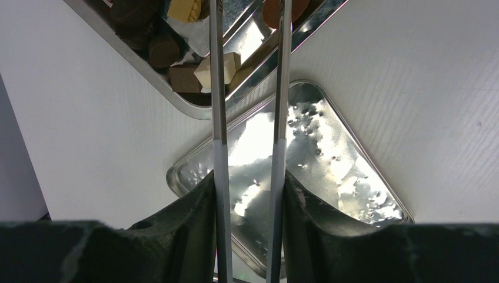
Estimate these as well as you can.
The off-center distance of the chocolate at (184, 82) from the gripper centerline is 5.2 cm left.
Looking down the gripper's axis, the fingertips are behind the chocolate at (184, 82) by 8.4 cm.
